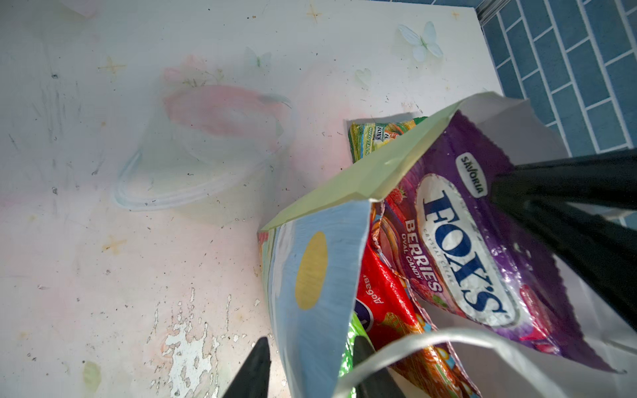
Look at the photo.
<question>To open up the sideways distance to the green packet at (x=370, y=136), should the arm shift right or left as seen by the wrist camera?</question>
<answer>left</answer>
<question>Would the green packet at (x=370, y=136) survive a crop that discards everything to the left of the gripper?</question>
<answer>yes</answer>
<question>Reading the photo row by row from the bottom, which of the green packet at (x=370, y=136) or the purple packet at (x=474, y=264) would you reach first?</question>
<answer>the purple packet</answer>
